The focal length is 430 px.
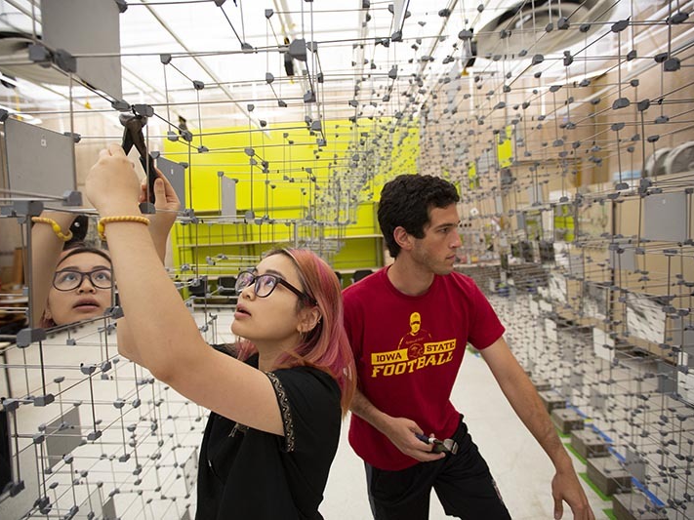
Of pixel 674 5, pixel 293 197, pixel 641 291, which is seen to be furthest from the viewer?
pixel 293 197

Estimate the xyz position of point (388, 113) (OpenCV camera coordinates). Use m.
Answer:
(0.42, -1.46, 4.26)

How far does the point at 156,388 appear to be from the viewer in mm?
3288

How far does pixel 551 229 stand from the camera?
285 centimetres

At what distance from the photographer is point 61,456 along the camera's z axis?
110cm

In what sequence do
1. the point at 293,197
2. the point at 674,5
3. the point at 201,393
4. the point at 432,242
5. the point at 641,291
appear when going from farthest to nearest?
the point at 293,197, the point at 641,291, the point at 674,5, the point at 432,242, the point at 201,393

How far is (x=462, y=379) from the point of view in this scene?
3.42 meters

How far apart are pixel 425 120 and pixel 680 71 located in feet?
6.59

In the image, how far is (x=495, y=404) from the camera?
293cm

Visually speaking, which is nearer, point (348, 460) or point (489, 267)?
point (348, 460)

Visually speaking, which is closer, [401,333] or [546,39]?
[401,333]

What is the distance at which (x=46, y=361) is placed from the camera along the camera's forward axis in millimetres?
2021

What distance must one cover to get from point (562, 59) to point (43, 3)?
57.9 inches

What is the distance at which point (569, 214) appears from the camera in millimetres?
2498

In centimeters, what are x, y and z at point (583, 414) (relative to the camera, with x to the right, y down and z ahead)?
(146, 95, 264)

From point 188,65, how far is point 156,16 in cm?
177

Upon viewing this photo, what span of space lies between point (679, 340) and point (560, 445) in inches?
27.5

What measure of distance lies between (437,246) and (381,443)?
618 mm

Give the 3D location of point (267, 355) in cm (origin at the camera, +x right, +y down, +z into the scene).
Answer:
(-16, 19, 86)

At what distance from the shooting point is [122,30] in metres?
4.15

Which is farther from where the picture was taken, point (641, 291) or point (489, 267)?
point (489, 267)

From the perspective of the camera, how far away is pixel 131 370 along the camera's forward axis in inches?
140

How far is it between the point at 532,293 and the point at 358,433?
2.18m
